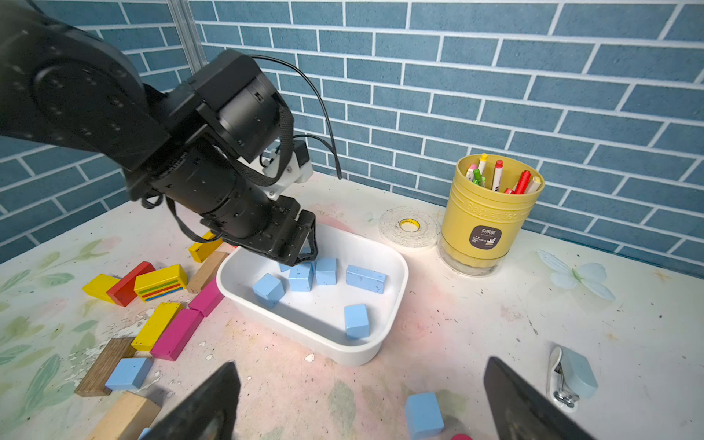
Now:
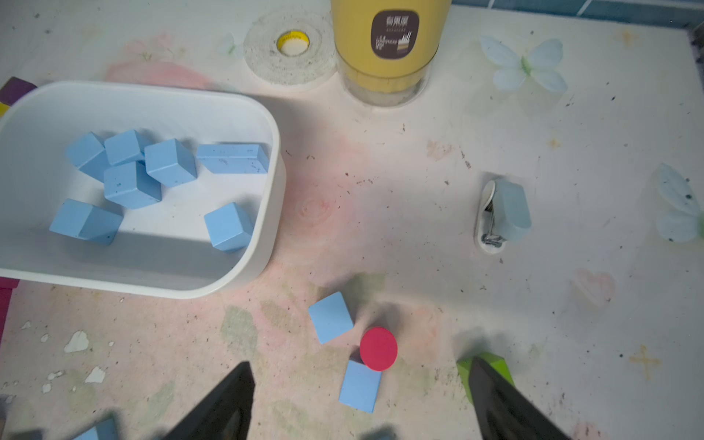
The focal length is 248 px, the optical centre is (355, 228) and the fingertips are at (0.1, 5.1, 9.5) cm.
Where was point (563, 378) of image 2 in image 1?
out of view
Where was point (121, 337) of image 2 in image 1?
[257, 376]
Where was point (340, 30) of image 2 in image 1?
[449, 227]
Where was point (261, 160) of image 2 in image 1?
[384, 285]
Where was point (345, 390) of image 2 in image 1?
out of view
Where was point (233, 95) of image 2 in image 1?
[383, 244]
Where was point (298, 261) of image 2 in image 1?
[395, 363]
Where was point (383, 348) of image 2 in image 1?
out of view
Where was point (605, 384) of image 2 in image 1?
out of view
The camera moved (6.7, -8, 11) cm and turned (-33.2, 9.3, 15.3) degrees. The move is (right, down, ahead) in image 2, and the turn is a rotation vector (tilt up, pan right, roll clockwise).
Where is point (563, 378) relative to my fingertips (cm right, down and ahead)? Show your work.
Match in image 1: out of view, so can't triangulate
Depth by eye: about 21.8 cm
Right of the camera: about 18.3 cm
Down from the camera: about 12.3 cm
Offset = (right, down, depth) - fingertips = (18.3, 12.3, 21.8) - (0.1, 5.1, 9.5) = (18.2, 7.2, 12.3) cm
Between the fingers? no
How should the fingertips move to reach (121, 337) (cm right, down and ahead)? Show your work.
Match in image 1: (257, 376)
Lens distortion: small
With the camera's turn undone = (257, 376) rotated by (33.2, -9.3, -15.3) degrees = (249, 245)
Disparity in x = 249 - 121 = 128 px
Pixels from centre = 249 - 355 = -106 px
Depth = (focal length * move right - pixels from centre * move ahead) / disparity = (248 * 6.7 - (-106) * 11) / 128 = (1661.6 - (-1166)) / 128 = 2827.6 / 128 = 22.1 cm
Right of the camera: about -21.0 cm
Down from the camera: about 9.1 cm
Offset = (right, down, depth) - fingertips = (-21.0, 9.1, 22.1) - (0.1, 5.1, 9.5) = (-21.1, 4.0, 12.6) cm
Between the fingers? no
